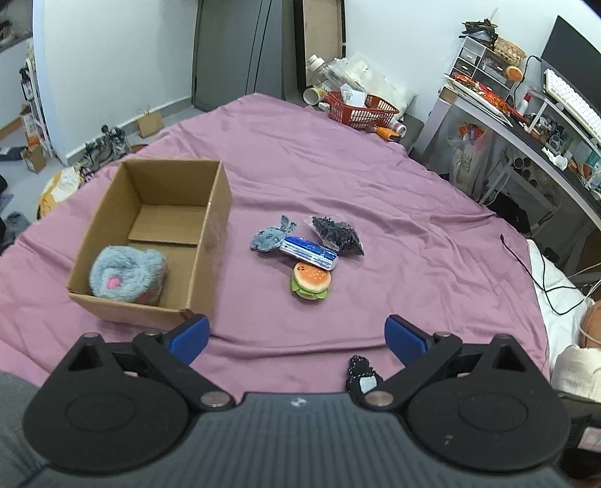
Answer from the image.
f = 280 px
the point at (80, 249) depth from viewpoint	25 centimeters
sensor-to-point at (206, 67) distance	135 centimeters
the point at (333, 216) camera range	46 centimeters
closer to viewer the point at (525, 260) vs the point at (216, 104)	The point at (525, 260)
depth margin the point at (192, 74) over the point at (286, 419)	136 centimeters
